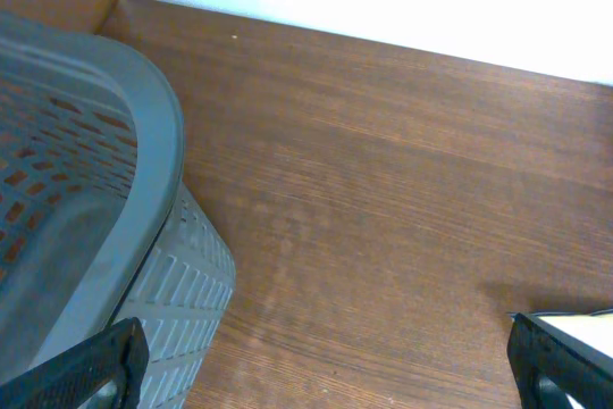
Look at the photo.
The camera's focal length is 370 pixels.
the grey perforated plastic basket near (69, 170) sideways correction ... left by 26.8 cm
end effector to the grey perforated plastic basket near (69, 170) axial ... 28.0 cm
